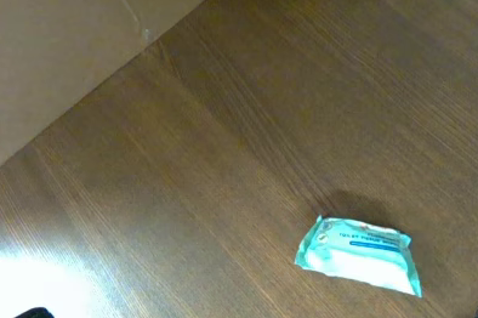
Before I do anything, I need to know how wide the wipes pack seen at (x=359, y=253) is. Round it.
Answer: about 6 centimetres
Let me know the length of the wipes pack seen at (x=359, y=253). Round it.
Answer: about 11 centimetres
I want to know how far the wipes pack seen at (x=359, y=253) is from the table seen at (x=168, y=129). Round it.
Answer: about 29 centimetres
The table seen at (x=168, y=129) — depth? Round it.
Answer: about 51 centimetres
